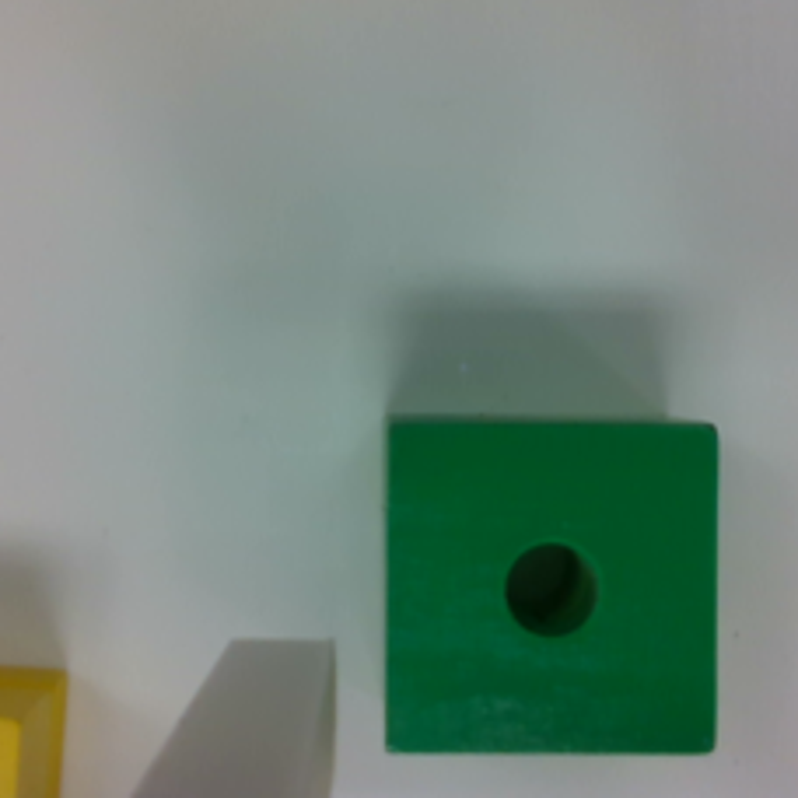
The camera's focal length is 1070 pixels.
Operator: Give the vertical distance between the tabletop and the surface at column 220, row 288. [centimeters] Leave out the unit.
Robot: 0.0
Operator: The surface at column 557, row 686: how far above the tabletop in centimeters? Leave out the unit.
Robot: 2.8
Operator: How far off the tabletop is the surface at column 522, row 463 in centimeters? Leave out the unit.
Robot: 2.7
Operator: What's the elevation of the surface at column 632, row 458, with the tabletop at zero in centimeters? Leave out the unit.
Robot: 2.8
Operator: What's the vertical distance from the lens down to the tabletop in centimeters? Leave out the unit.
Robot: 21.8
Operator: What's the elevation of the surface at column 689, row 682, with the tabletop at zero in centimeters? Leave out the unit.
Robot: 2.8
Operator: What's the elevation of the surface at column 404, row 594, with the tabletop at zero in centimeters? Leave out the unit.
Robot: 2.8
